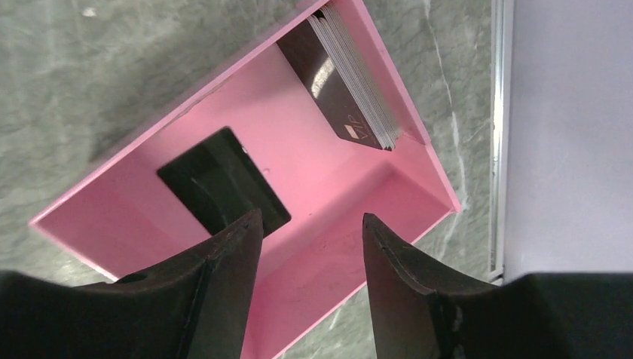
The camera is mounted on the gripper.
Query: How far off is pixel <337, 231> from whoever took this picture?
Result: ~26 centimeters
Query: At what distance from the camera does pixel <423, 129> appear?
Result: ~18 centimeters
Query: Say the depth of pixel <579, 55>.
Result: ~25 centimeters
